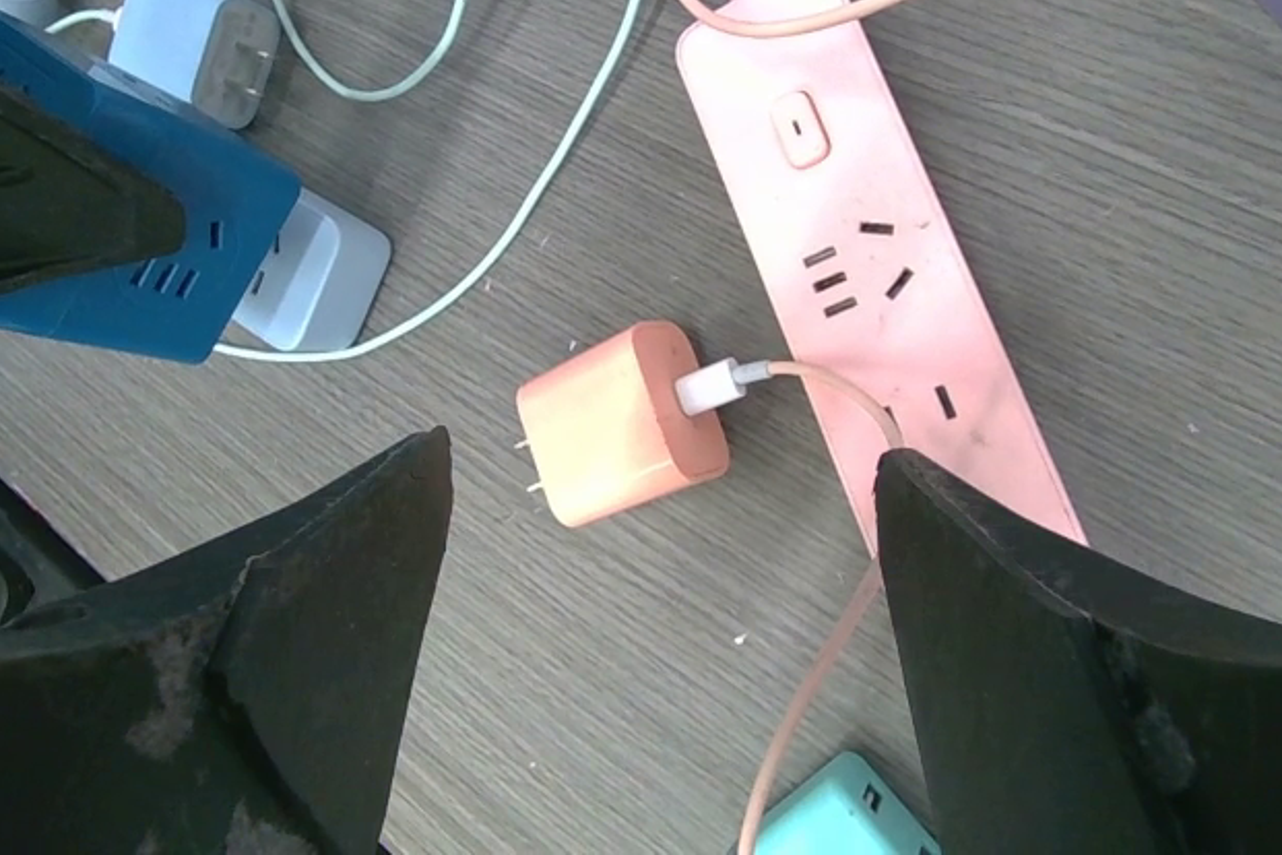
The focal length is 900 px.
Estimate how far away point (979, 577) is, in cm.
9.9
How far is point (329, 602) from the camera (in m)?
0.100
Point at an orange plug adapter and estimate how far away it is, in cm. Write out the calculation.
Pixel: (620, 447)
Edge pixels: (590, 350), (645, 501)
Apparent size = √((645 − 590)² + (501 − 350)²) = 161 px
Real size ≈ 4.0 cm
Distance from the camera = focal length × real size / apparent size = 900 × 4.0 / 161 = 22.4 cm
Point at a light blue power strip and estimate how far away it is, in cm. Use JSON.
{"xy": [839, 814], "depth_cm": 20.5}
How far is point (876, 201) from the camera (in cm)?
20.3
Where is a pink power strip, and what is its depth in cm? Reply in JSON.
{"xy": [870, 286], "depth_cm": 20.3}
